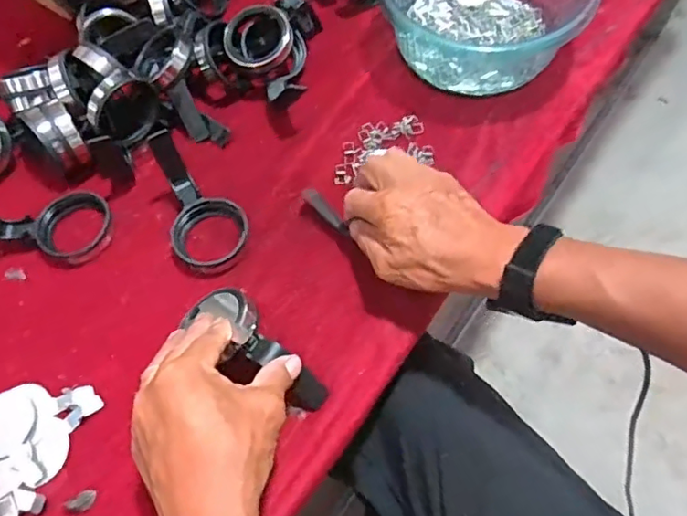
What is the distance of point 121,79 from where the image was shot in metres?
0.548

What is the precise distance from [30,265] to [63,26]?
37.3 centimetres

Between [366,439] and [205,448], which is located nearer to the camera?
[205,448]

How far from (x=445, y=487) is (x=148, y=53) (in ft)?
1.751

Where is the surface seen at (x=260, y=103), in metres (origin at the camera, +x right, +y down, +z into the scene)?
(-0.092, -0.171, 0.620)

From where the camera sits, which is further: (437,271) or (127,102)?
(127,102)

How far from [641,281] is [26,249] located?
1.747ft

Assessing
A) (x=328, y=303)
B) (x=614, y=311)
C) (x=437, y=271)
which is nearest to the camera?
(x=614, y=311)

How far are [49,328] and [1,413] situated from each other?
8.1 centimetres

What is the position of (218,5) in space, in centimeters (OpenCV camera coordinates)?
(-15.9, -32.2, 70.8)

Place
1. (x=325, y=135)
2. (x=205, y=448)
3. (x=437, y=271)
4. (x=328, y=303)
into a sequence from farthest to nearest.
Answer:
(x=325, y=135) > (x=328, y=303) > (x=437, y=271) > (x=205, y=448)

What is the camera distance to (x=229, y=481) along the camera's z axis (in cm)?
33.6

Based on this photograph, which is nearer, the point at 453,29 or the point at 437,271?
the point at 437,271

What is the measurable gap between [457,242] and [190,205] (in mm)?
257

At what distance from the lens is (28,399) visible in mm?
482

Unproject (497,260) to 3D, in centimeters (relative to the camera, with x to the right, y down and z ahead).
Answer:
(11.2, 0.2, 42.1)

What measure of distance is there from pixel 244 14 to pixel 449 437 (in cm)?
48.1

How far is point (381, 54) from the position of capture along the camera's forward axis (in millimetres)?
629

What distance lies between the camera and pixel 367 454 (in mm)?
551

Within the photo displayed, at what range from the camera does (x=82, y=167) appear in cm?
55.7

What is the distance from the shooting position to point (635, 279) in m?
0.387

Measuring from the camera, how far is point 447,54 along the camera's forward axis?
59.6cm

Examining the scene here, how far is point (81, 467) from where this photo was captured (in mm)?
454
